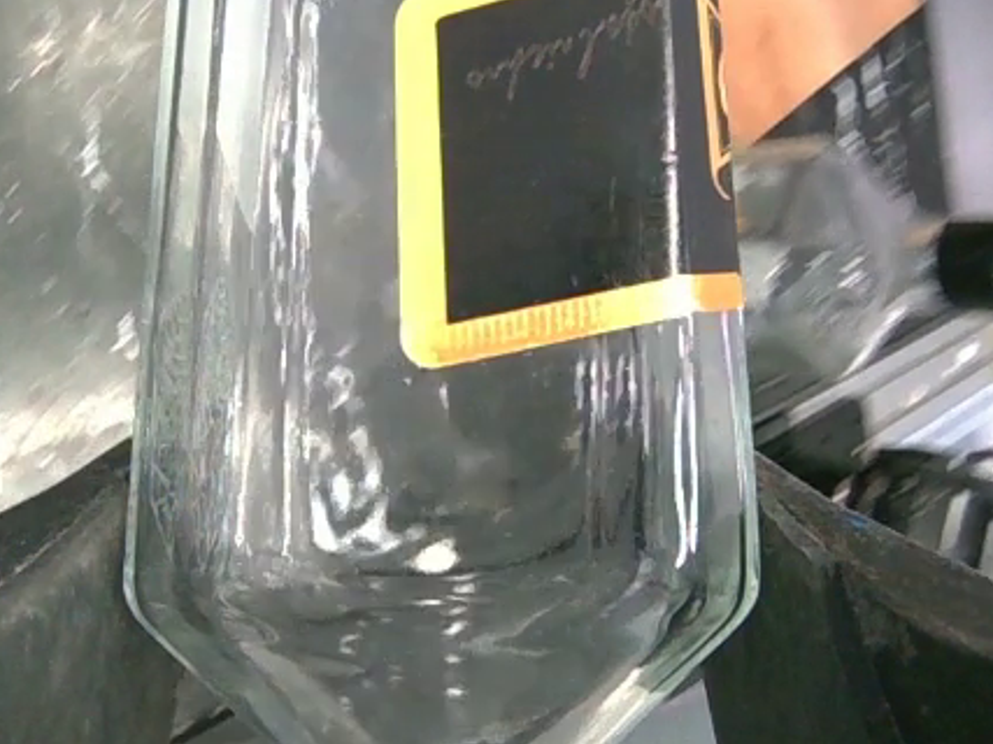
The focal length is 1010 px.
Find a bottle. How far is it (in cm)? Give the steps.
Pixel: (445, 503)
Edges: (145, 306), (738, 306)
Size in pixels = 738 - 145 = 593 px
Real size ≈ 6.0 cm
Distance = focal length · real size / size in pixels = 1010 · 6.0 / 593 = 10.2 cm
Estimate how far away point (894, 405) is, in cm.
70.2
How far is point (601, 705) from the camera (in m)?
0.095
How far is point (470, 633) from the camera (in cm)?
9.4
